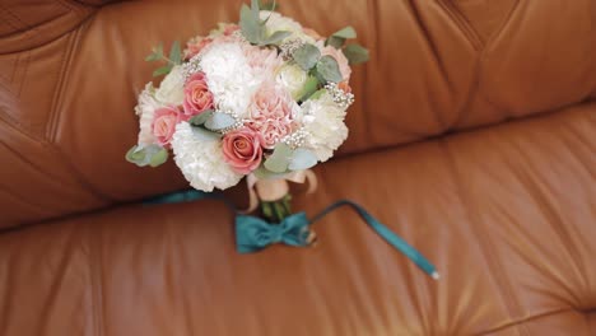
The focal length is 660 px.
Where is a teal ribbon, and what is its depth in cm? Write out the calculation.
Position in the image: (296, 228)
Opposite edges: (145, 203), (436, 269)
Apparent size = sqrt((436 - 145)^2 + (269 - 203)^2) = 298 px
True size ≈ 40.6 cm
Depth = focal length * true size / apparent size = 660 * 40.6 / 298 = 89.9 cm
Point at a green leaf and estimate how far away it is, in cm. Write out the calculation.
Position in the image: (147, 155)
Opposite edges: (126, 155), (166, 155)
Apparent size = 166 - 126 = 40 px
True size ≈ 4.3 cm
Depth = focal length * true size / apparent size = 660 * 4.3 / 40 = 71.0 cm
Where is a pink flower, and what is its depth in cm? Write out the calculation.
Position in the image: (271, 113)
Opposite edges: (269, 82), (271, 148)
Apparent size = sqrt((271 - 269)^2 + (148 - 82)^2) = 66 px
True size ≈ 6.7 cm
Depth = focal length * true size / apparent size = 660 * 6.7 / 66 = 67.0 cm
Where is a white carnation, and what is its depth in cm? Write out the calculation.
Position in the image: (229, 77)
Opposite edges: (218, 43), (243, 116)
Apparent size = sqrt((243 - 218)^2 + (116 - 43)^2) = 77 px
True size ≈ 7.9 cm
Depth = focal length * true size / apparent size = 660 * 7.9 / 77 = 67.7 cm
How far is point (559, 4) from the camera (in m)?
0.85
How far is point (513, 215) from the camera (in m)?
0.92
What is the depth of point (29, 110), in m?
0.83
